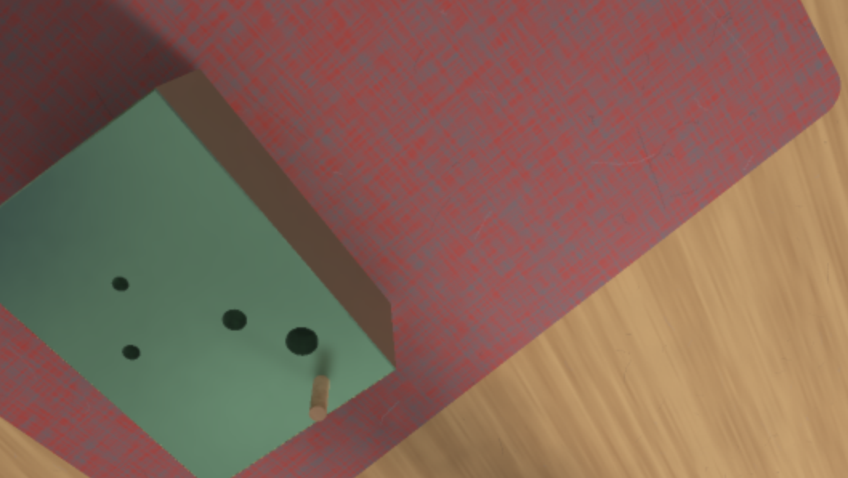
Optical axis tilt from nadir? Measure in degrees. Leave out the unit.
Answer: 20
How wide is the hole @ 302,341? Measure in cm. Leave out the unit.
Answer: 1
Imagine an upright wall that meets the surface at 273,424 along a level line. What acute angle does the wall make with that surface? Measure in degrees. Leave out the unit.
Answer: 90
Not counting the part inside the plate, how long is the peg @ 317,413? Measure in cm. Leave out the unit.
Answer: 2
